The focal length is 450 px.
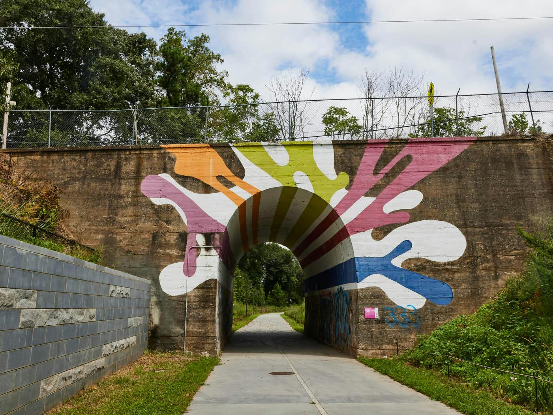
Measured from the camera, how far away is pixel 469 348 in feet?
36.7

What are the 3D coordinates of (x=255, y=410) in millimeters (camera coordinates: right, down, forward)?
(-346, 3404, 7537)

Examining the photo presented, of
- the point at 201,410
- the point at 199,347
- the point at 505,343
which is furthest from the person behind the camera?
the point at 199,347

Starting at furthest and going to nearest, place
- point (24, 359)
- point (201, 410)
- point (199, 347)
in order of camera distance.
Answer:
1. point (199, 347)
2. point (201, 410)
3. point (24, 359)

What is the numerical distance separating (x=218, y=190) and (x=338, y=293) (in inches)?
239

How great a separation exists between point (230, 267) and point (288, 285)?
59.4 metres

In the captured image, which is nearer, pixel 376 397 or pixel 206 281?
pixel 376 397

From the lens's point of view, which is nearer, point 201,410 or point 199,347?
point 201,410

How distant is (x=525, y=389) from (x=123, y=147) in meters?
13.4

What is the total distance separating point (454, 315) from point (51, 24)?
2780cm

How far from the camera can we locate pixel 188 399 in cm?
804

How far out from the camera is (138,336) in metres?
12.7

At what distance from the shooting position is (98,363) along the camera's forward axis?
9.15 metres

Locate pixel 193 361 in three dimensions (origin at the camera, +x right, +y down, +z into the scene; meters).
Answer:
(-2.40, 4.42, 12.93)

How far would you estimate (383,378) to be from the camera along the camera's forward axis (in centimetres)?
1075

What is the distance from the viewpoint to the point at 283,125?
16.2 meters

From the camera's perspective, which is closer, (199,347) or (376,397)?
(376,397)

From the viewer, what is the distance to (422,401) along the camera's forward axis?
8.18 metres

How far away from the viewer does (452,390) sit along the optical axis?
8625 millimetres

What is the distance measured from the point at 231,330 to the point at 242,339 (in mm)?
727

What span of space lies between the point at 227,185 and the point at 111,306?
6.07 metres

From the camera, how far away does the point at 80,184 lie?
50.4ft

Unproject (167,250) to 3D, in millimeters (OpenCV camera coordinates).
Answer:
(-3558, 1404, 14650)
